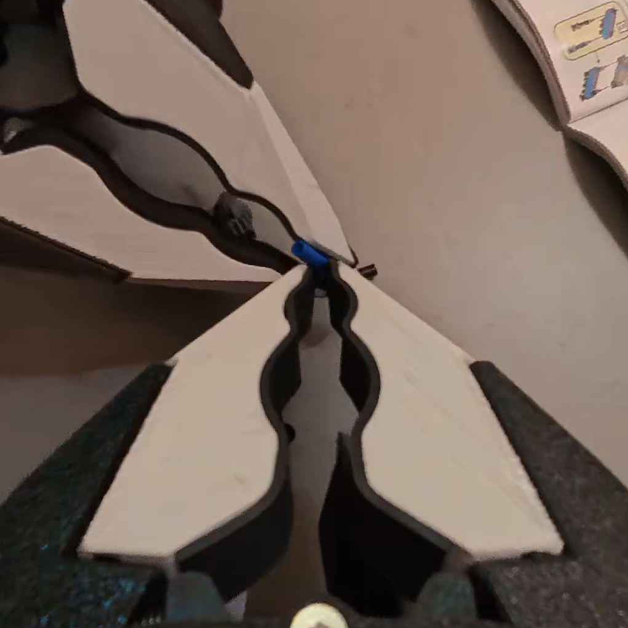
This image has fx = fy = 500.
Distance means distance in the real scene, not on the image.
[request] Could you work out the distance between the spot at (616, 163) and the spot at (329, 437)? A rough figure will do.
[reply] 16cm
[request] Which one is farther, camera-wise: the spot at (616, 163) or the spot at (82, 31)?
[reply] The spot at (616, 163)
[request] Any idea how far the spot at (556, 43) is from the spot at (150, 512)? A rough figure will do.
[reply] 24cm
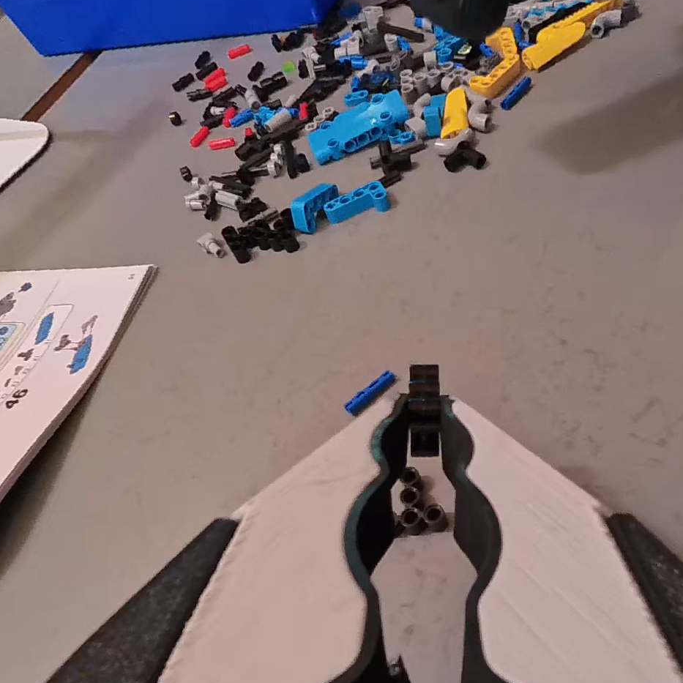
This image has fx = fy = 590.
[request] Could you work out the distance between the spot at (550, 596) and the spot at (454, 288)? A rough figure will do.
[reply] 20cm
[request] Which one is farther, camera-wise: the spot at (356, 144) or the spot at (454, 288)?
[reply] The spot at (356, 144)
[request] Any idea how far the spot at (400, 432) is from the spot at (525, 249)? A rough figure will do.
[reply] 17cm
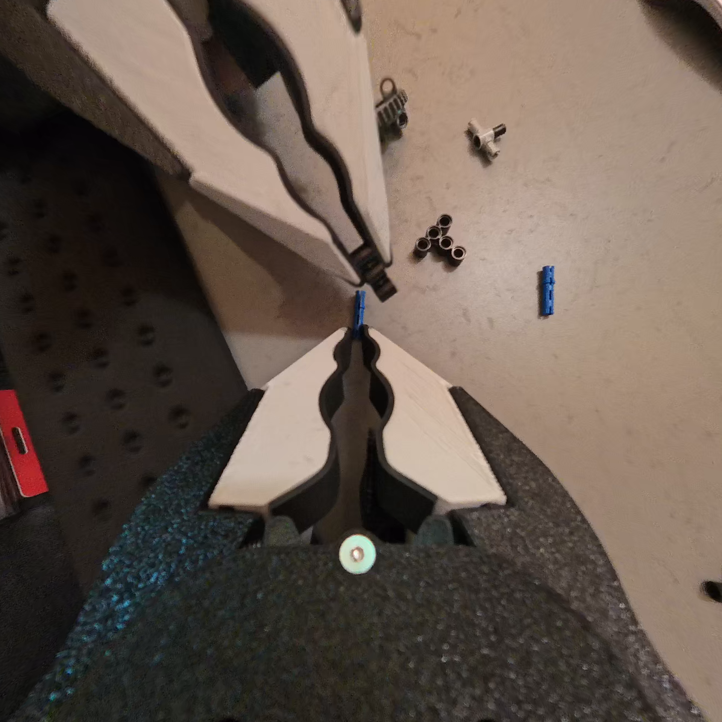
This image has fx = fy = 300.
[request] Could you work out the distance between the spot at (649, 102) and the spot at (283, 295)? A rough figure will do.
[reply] 22cm
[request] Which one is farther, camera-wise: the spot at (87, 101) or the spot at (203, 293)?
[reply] The spot at (203, 293)
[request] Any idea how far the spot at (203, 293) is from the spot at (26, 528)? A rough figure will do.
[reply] 13cm
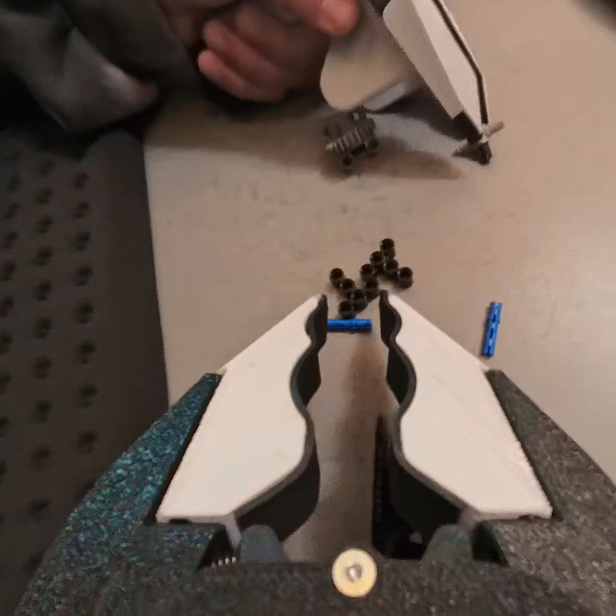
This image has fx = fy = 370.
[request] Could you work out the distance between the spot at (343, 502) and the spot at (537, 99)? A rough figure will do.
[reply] 22cm
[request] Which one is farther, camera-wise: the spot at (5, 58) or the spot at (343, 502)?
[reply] The spot at (5, 58)
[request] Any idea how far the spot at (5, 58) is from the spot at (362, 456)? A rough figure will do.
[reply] 26cm
